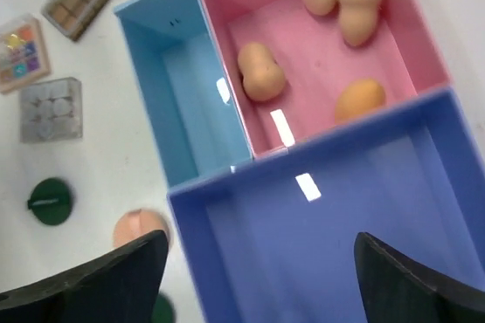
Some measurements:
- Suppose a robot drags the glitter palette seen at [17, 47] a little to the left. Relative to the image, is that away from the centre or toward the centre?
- away from the centre
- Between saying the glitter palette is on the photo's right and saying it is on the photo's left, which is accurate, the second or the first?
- the second
